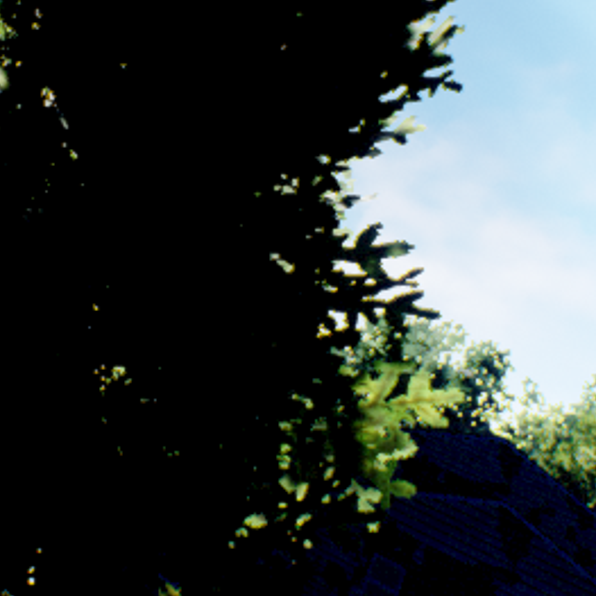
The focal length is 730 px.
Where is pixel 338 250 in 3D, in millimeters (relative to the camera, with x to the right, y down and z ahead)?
(291, -439, 6211)

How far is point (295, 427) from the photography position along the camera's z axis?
267 inches

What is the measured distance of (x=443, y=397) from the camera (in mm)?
6417

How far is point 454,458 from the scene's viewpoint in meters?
36.2

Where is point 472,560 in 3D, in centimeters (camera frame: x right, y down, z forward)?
(496, 777, 2557)

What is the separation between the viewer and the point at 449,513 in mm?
26017

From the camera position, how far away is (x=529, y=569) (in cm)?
2538

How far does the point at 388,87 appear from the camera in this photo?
6.72m

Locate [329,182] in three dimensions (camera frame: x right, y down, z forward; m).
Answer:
(0.22, -0.97, 5.98)

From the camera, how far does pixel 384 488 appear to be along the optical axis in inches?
243

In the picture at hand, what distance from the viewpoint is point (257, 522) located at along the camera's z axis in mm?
7345

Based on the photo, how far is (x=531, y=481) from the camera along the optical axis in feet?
117
